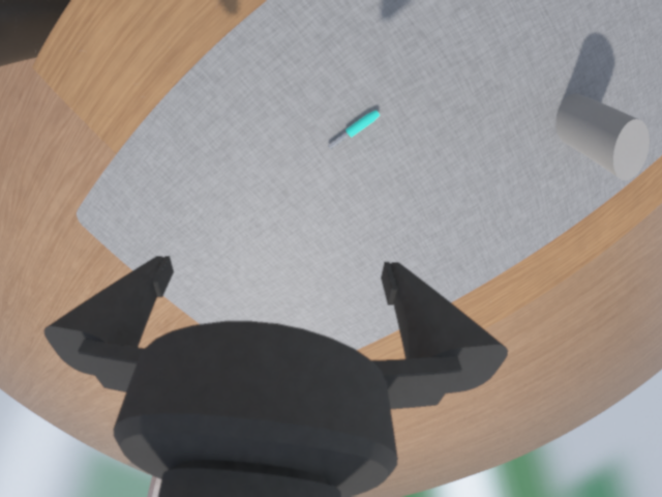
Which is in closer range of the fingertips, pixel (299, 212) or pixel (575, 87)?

pixel (299, 212)

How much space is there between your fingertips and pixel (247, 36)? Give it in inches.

about 6.5 in

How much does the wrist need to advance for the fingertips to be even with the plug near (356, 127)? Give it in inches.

about 5.0 in

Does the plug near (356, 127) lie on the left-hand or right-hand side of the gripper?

right

